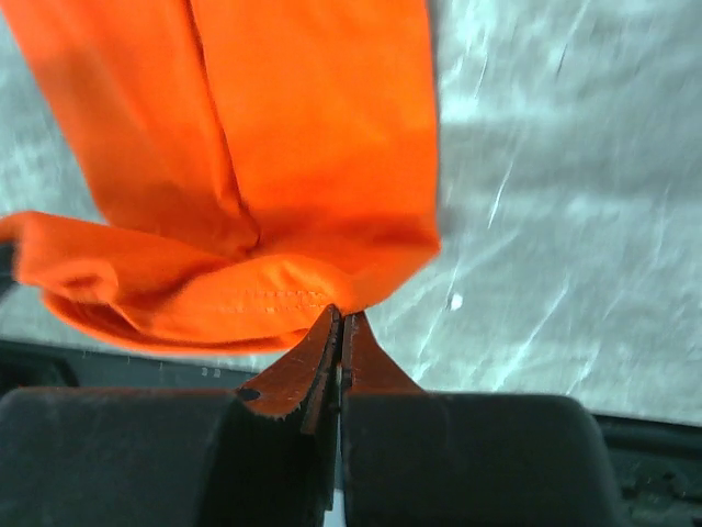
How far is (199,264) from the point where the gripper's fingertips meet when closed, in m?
0.085

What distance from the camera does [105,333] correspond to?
19.6 centimetres

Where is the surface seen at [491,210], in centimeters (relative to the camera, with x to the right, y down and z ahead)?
(6.4, -2.5, 20.8)

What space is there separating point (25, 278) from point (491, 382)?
0.800 feet

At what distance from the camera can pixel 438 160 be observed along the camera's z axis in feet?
0.664

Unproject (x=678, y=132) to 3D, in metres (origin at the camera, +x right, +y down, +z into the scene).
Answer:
(0.128, -0.052, 0.171)

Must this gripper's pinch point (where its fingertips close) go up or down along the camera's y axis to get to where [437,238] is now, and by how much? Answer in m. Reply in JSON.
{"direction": "up", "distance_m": 0.030}

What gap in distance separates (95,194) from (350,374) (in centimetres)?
24.1

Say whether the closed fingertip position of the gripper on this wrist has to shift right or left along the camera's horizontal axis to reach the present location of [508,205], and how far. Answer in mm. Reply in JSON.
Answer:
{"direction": "right", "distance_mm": 76}

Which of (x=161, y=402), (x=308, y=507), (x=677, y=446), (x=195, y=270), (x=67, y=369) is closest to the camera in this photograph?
(x=161, y=402)

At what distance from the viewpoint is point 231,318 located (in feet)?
0.585

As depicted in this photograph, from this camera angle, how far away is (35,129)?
0.847 feet

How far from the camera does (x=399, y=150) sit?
0.657 ft

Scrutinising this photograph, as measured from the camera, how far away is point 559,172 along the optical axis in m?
0.191

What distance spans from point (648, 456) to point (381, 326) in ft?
0.567

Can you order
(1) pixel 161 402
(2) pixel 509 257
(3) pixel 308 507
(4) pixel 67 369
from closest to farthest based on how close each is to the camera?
1. (1) pixel 161 402
2. (3) pixel 308 507
3. (2) pixel 509 257
4. (4) pixel 67 369

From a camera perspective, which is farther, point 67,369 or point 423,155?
point 67,369

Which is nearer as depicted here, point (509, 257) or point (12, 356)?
point (509, 257)

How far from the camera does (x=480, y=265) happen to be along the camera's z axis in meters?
0.223

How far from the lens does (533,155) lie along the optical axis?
190mm

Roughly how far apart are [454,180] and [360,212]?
48 mm

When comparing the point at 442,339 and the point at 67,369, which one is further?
the point at 67,369

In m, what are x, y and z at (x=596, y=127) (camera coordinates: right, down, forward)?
(0.098, -0.056, 0.178)

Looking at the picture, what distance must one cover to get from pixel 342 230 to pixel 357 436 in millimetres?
192

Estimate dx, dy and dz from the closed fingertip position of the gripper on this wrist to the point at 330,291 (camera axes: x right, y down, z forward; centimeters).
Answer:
(-0.5, -0.8, 0.4)

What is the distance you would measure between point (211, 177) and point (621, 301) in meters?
0.219

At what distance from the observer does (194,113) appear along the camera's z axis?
0.216m
